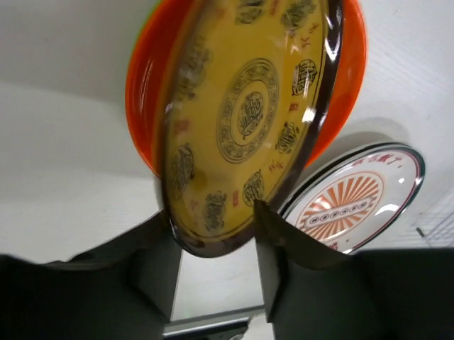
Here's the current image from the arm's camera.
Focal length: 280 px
**Question:** If the camera pans left, will the white sunburst plate near (353,197) drift toward the middle of the frame?
**Answer:** no

**Question:** Facing the same way as the lens, would the white sunburst plate near (353,197) be off to your left or right?
**Answer:** right

